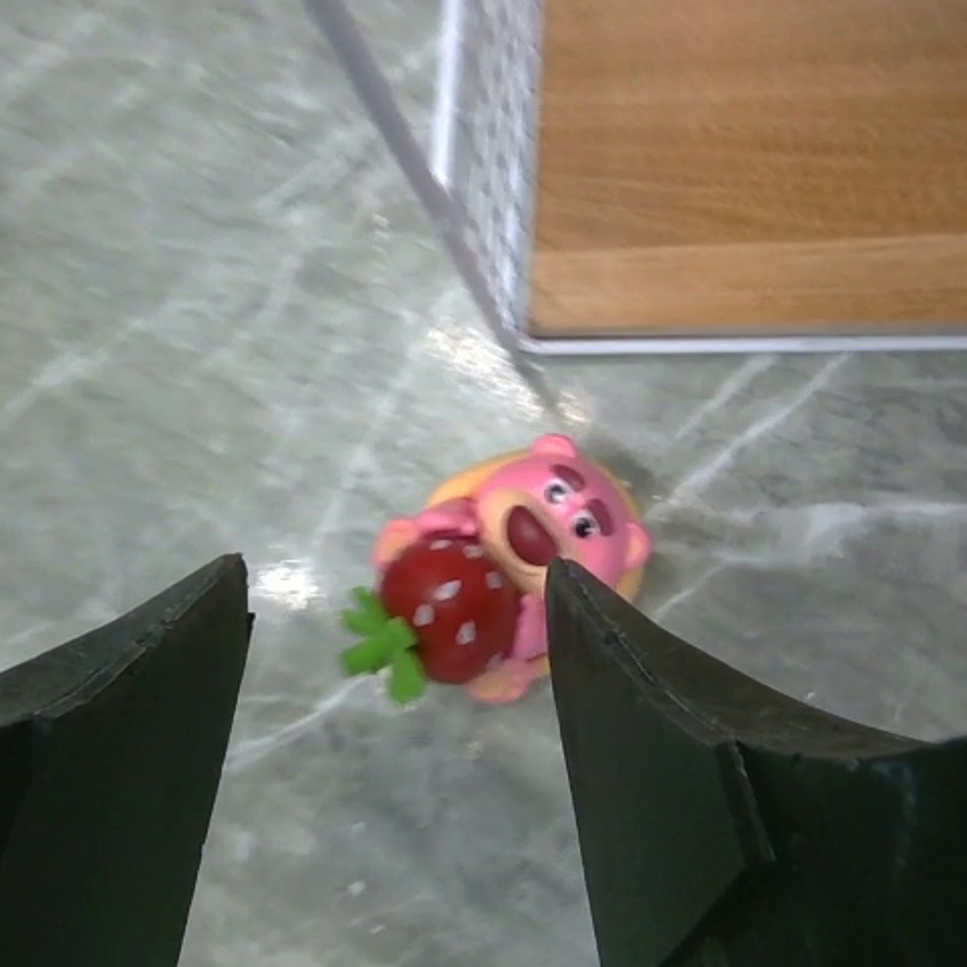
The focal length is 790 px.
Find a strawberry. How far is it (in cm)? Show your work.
Pixel: (440, 619)
Endpoints: (367, 674), (497, 566)
Apparent size = √((497 - 367)² + (674 - 566)²) = 169 px
Physical size ≈ 3.4 cm
Depth = focal length · physical size / apparent size = 790 · 3.4 / 169 = 15.9 cm
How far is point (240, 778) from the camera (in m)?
0.22
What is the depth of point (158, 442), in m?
0.24
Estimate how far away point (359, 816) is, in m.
0.21
